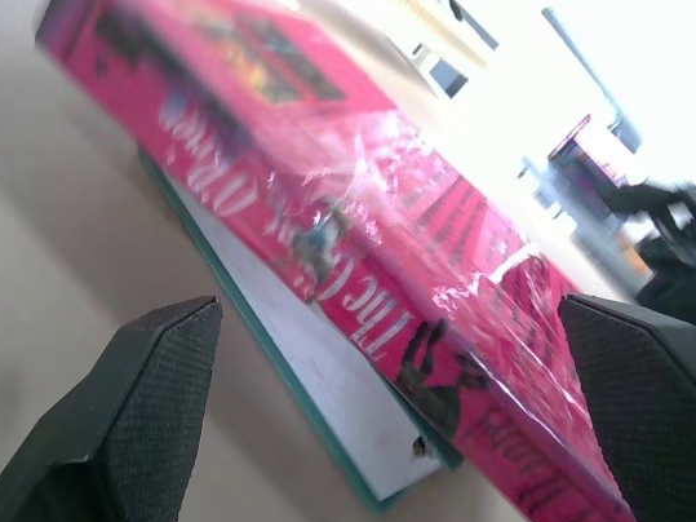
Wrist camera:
Would you say the spot at pixel [233, 452] sits under 30 centimetres away from the camera? True or false? true
How far is the spot at pixel [233, 452] from the spot at pixel [497, 238]? Roughly is fine. Write numbers in words. fourteen centimetres
Can you estimate how far the spot at pixel [408, 288] is from the spot at pixel [221, 163]? Roughly is fine. Write numbers in words. six centimetres
camera to the spot at pixel [311, 252] distance pls
Roughly is fine. Write numbers in words. thirteen centimetres
what depth is the spot at pixel [118, 189] at
Roughly is fine. Write numbers in words. sixteen centimetres
what's the real distance the spot at pixel [43, 25] to the spot at pixel [311, 252]
Roughly is fine. Write numbers in words. nine centimetres
